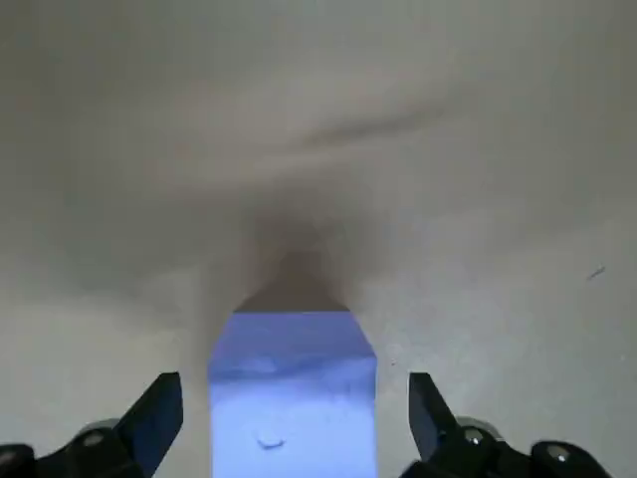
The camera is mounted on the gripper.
need to line up on the purple foam block, how much each way
(Unit: centimeters) Return JSON. Use signs: + is right and down.
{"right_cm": 0.0, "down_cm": -1.3}
Guess how far the purple foam block is from the lens. (Unit: centimeters) Return JSON.
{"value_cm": 13.0}
